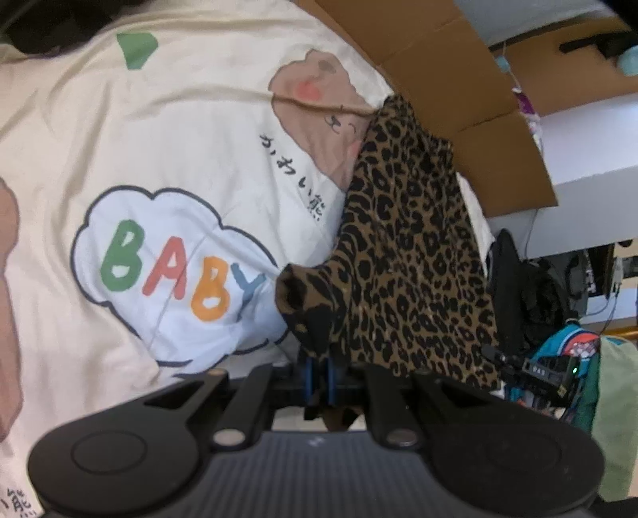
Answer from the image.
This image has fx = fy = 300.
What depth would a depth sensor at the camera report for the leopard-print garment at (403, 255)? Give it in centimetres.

34.0 centimeters

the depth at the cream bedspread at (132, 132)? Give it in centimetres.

17.4 centimeters

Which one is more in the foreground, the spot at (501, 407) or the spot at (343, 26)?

the spot at (501, 407)

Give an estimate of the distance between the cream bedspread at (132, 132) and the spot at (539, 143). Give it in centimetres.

71.9 centimeters

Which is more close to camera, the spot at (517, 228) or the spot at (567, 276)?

the spot at (517, 228)

